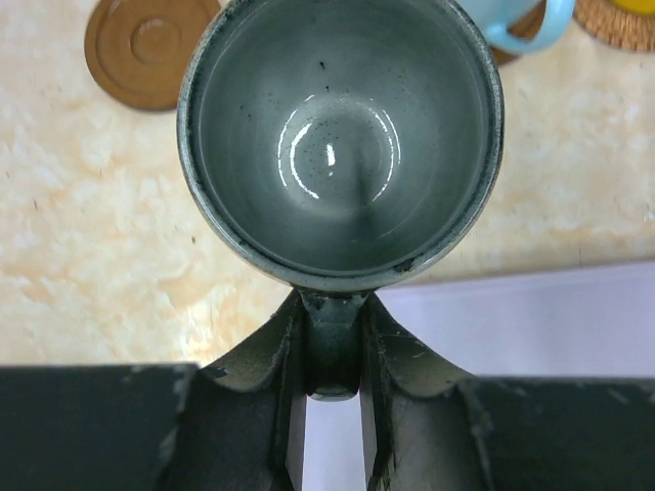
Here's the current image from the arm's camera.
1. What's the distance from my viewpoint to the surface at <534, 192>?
~0.274 m.
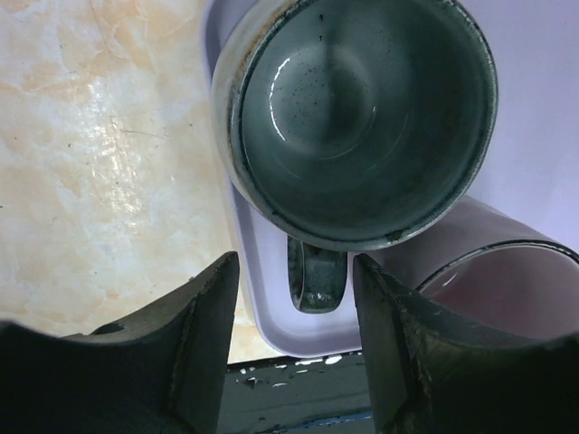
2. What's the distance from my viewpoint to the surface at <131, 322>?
~0.079 m.
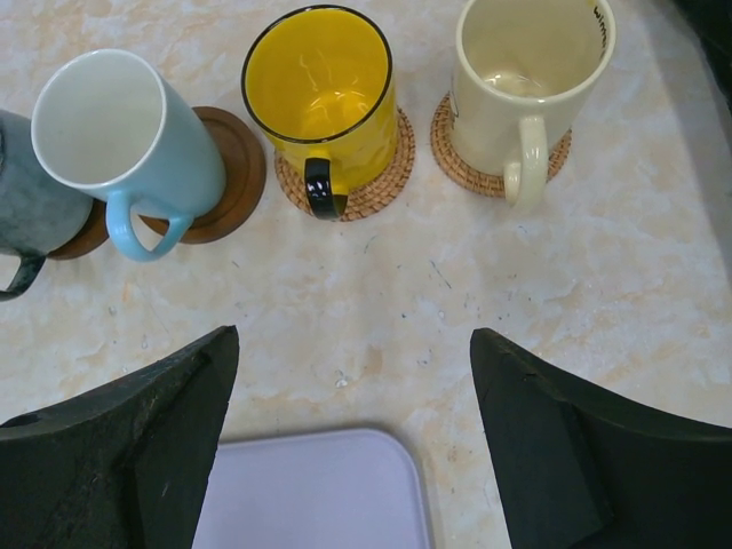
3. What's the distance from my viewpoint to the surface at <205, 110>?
~0.352 m.
